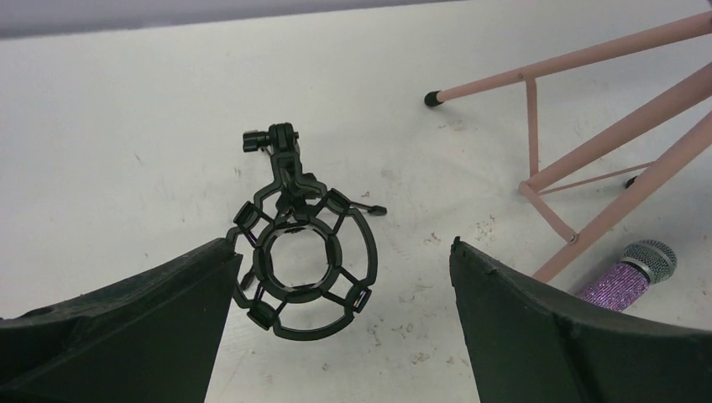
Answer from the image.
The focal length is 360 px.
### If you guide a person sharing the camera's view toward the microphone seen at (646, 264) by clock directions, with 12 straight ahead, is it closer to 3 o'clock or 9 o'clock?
3 o'clock

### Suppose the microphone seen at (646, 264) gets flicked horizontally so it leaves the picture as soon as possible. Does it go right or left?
right

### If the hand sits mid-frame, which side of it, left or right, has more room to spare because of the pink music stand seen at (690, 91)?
left

